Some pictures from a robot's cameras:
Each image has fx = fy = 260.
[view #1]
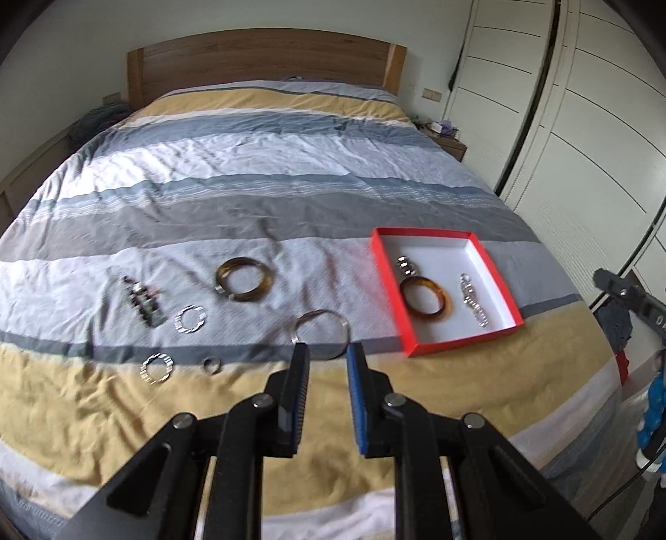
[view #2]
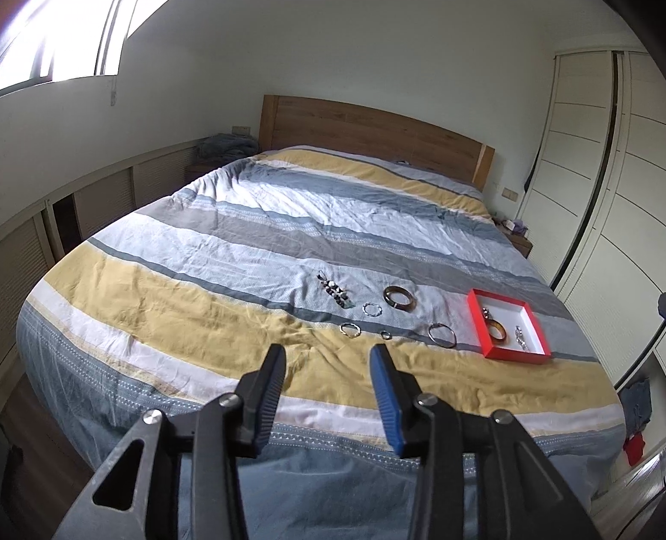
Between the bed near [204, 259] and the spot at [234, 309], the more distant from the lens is the bed near [204, 259].
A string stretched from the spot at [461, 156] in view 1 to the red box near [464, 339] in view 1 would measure 180.5 cm.
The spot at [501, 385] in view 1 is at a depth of 28.3 cm.
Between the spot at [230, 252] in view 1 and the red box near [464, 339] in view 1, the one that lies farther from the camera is the spot at [230, 252] in view 1.
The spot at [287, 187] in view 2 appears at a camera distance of 116.0 cm.
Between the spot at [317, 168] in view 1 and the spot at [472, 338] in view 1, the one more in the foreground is the spot at [472, 338] in view 1.
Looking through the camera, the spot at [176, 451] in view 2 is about 5.9 cm away.
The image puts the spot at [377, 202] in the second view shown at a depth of 119.0 cm.
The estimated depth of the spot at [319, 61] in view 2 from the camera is 154.2 cm.
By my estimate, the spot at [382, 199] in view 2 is 126.4 cm from the camera.
